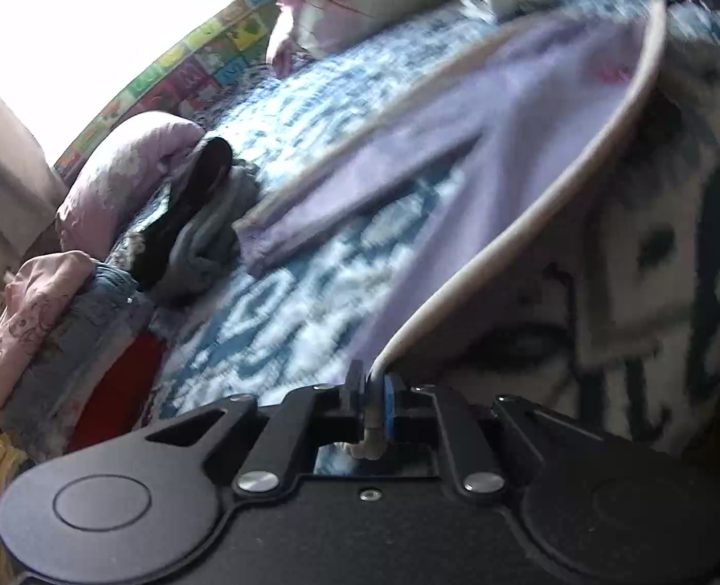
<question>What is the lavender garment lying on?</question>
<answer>The blue-and-white patterned bed cover</answer>
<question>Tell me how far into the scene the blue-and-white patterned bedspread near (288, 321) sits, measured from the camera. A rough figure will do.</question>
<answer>30 centimetres.</answer>
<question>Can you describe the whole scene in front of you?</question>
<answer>I see a bed with a blue-and-white patterned cover and a lavender garment spread out on it. My black gripper is holding the edge of a blanket or similar fabric with a pale border, and piles of folded clothes and a pink pillow are on the left. Bright light comes in at the upper left, near a colourful strip with letters and pictures.</answer>
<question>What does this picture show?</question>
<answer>It shows a black gripper pinching the pale edge of a fabric on a bed, with a lavender garment laid out and piles of clothes to the left.</answer>
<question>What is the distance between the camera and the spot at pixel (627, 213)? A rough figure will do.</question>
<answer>Roughly 20 centimetres from the viewpoint.</answer>
